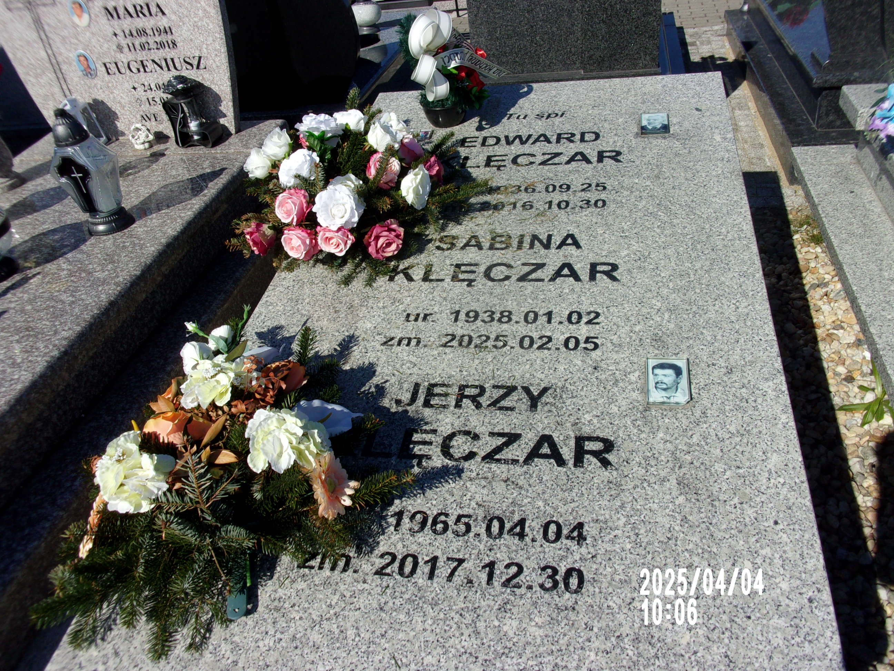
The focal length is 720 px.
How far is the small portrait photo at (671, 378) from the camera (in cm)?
112.5
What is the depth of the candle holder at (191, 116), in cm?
207.2
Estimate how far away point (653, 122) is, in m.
1.742
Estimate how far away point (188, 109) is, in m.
2.024
